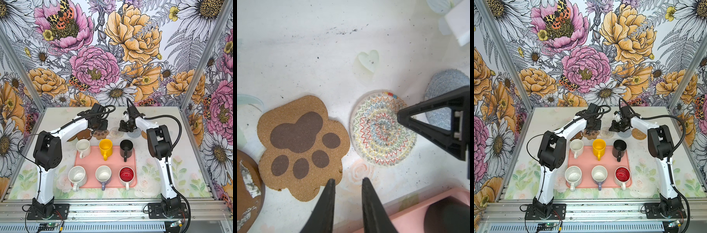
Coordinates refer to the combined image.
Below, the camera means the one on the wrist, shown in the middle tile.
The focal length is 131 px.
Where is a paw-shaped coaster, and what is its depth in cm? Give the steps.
Pixel: (300, 147)
Opposite edges: (283, 105), (319, 190)
Apparent size = √((319 − 283)² + (190 − 105)²) = 92 px
True size ≈ 11.4 cm
Depth = focal length × true size ÷ apparent size = 131 × 11.4 ÷ 92 = 16.2 cm
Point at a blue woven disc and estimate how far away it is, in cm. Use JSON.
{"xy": [445, 80], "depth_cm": 21.7}
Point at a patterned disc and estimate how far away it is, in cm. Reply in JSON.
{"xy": [377, 139], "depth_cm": 19.0}
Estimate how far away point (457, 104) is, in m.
0.12
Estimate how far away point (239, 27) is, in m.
0.17
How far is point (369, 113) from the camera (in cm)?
19.1
